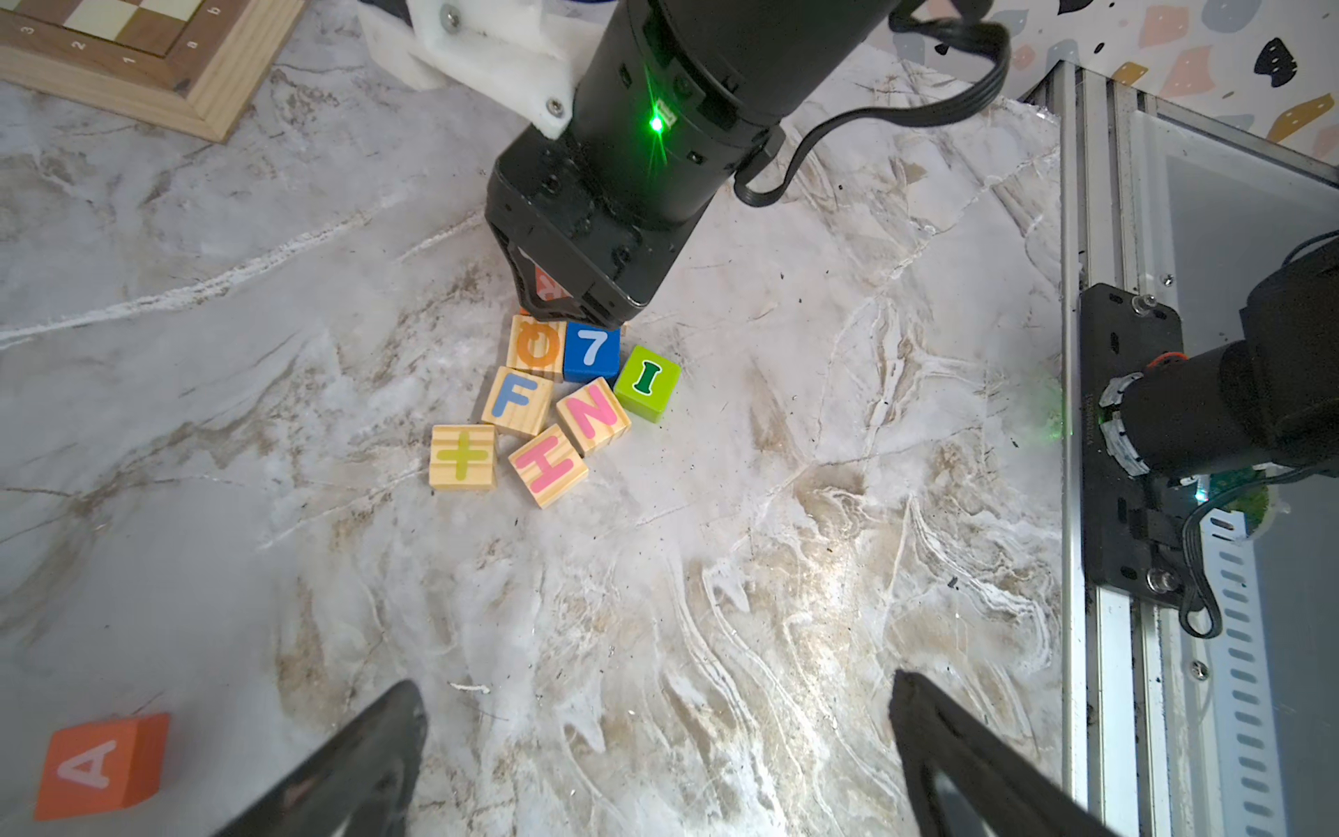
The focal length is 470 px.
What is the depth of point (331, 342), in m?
0.253
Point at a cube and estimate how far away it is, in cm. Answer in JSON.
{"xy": [648, 376], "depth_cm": 25.4}
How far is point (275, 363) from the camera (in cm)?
24.6
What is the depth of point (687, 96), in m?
0.133
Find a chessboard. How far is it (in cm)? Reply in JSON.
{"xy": [169, 62], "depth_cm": 24.8}
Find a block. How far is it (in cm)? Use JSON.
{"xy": [551, 466], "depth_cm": 23.8}
